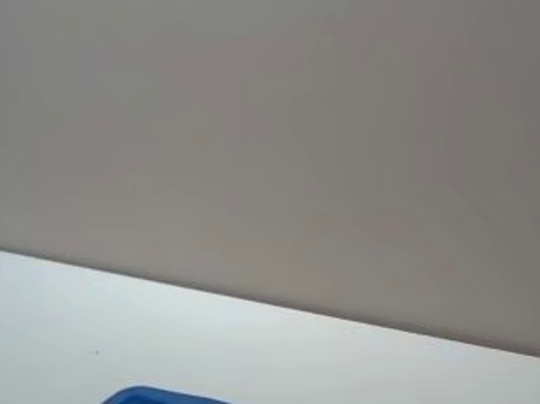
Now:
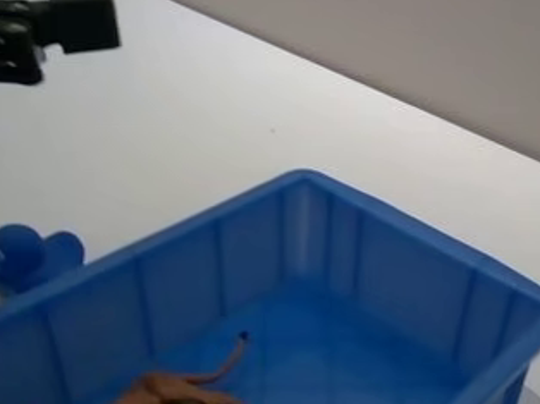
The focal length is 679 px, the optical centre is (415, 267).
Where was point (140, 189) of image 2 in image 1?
out of view
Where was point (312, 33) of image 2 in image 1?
[121, 250]
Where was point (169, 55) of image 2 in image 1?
out of view
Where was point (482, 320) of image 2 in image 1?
out of view
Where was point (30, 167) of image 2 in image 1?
out of view
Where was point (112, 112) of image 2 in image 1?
out of view
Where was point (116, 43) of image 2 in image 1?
out of view
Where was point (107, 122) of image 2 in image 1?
out of view
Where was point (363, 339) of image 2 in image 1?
out of view
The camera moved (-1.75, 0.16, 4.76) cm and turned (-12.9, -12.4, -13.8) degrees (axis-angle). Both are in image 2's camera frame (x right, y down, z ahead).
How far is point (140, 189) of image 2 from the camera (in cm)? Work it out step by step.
Same point in image 1: out of view, so can't triangulate
Depth by eye: about 47.1 cm
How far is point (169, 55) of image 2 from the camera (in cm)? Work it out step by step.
Same point in image 1: out of view, so can't triangulate
Depth by eye: about 65.4 cm
